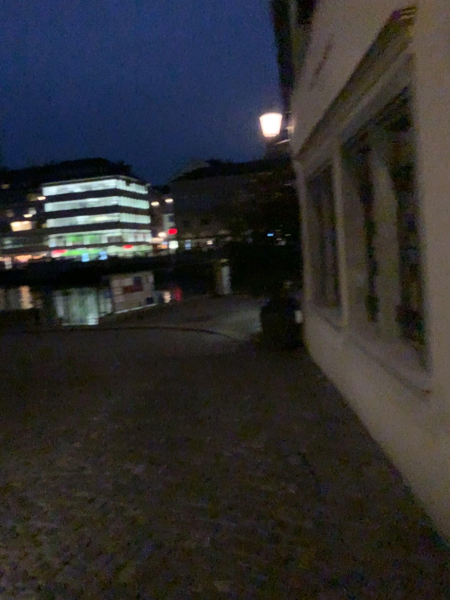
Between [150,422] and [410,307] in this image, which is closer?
[410,307]

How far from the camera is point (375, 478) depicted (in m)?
2.96

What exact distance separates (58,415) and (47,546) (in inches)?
88.0

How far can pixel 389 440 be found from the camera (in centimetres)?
327

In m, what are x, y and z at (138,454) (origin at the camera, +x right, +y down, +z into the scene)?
(-0.60, 1.13, 3.52)

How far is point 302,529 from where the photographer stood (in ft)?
8.05

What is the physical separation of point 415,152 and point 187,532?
2.34m

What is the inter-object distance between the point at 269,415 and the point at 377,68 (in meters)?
2.75

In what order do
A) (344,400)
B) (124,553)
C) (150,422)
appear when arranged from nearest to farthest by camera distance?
(124,553) < (150,422) < (344,400)

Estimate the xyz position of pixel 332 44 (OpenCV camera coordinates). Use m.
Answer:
(0.89, -2.04, 4.11)

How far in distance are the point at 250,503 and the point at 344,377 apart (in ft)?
7.49

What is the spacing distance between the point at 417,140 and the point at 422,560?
188 centimetres

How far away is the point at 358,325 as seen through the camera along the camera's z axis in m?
4.48

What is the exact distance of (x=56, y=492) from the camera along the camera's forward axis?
3021 mm

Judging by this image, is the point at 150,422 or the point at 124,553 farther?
the point at 150,422

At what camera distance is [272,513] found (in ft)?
8.61

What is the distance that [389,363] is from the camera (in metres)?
3.08

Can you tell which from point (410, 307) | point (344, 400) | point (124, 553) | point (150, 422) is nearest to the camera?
point (124, 553)

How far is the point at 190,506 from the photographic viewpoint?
2.74m

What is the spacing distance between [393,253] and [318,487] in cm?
165

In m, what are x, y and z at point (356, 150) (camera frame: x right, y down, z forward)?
(1.02, -1.11, 3.87)

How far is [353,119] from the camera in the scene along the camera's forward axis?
3.53m

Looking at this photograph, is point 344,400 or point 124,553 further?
point 344,400
